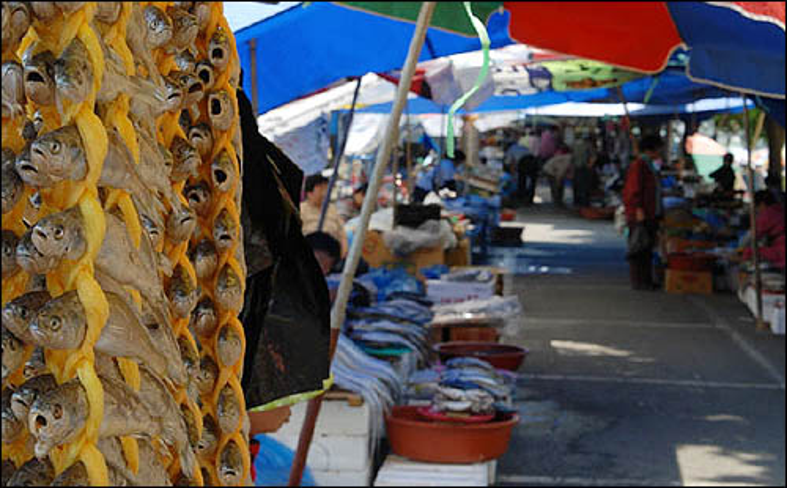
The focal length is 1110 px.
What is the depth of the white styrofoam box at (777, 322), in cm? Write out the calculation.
Opposite edges: (777, 306), (777, 335)
Actual size ≈ 27.3 cm
Apparent size = 335 − 306 = 29 px
Distance from the camera = focal length × actual size / apparent size = 1110 × 27.3 / 29 = 1044.9 cm
